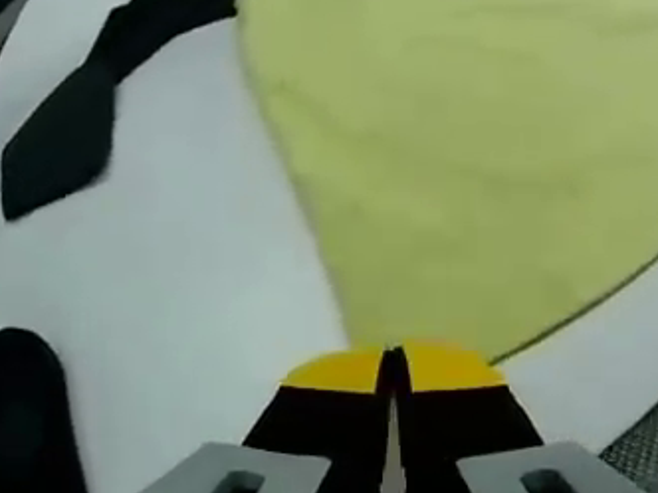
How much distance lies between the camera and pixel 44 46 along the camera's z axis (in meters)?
0.31

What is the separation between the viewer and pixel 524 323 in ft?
0.42

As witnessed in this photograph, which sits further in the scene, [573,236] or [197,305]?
[197,305]

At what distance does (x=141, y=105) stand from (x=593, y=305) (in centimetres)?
24.6

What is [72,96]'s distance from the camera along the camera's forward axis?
9.19 inches

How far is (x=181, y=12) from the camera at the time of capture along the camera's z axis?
0.802ft

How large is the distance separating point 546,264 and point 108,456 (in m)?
0.18

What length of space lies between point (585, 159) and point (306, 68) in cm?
14.1

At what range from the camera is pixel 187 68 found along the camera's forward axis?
0.745 feet

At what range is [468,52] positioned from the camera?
0.18 m

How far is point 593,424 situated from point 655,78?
170 millimetres

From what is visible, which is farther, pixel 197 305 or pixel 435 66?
pixel 435 66

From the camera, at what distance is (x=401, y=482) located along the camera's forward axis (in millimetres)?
116

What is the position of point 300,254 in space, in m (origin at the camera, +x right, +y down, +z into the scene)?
(-0.011, 0.003, 0.158)

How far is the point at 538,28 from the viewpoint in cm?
18.2

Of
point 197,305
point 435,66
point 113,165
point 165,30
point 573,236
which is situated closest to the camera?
point 573,236

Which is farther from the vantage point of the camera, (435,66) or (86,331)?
(435,66)

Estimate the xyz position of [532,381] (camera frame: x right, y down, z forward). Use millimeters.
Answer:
(62, 46, 120)

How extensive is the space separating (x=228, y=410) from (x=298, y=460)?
80 mm

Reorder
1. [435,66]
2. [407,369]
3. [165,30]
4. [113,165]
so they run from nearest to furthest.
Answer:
1. [407,369]
2. [435,66]
3. [113,165]
4. [165,30]

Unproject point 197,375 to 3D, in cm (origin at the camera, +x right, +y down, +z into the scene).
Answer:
(-4.9, 4.9, 14.6)

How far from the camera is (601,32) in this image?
0.565 feet
